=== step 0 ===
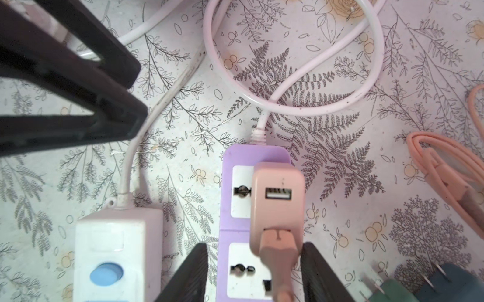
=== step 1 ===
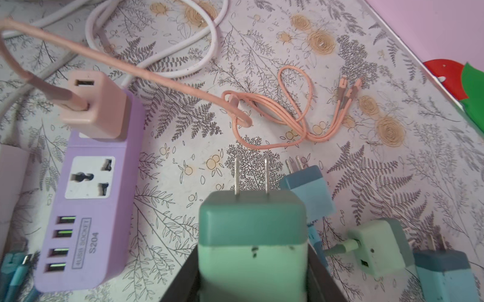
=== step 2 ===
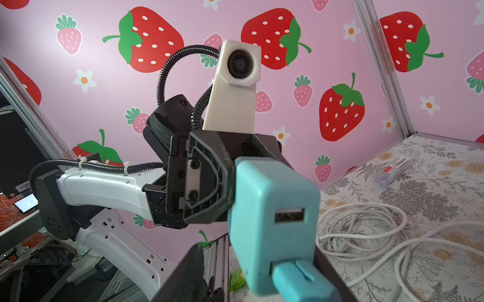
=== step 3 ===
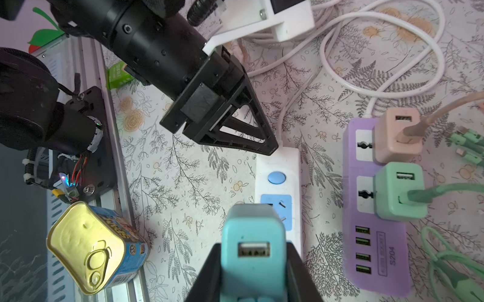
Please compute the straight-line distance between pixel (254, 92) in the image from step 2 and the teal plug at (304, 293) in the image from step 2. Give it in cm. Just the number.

15.1

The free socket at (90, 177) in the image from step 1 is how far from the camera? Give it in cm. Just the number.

18.5

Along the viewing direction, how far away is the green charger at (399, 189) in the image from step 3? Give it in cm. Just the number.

15.5

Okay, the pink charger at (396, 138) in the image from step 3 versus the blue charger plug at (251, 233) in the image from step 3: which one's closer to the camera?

blue charger plug

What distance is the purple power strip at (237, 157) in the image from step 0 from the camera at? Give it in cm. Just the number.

14.6

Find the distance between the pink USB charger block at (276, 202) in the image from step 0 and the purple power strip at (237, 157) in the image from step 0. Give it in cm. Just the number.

5.5

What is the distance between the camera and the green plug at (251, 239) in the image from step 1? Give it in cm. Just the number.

7.4

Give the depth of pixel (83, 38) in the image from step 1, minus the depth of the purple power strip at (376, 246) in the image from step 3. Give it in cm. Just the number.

6.4

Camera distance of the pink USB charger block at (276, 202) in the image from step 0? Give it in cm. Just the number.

9.8

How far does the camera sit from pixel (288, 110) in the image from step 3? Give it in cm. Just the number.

28.5

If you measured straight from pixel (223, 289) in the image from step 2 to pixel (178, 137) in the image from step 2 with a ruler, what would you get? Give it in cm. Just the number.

51.4

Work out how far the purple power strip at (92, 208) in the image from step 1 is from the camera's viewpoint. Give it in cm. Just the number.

17.7

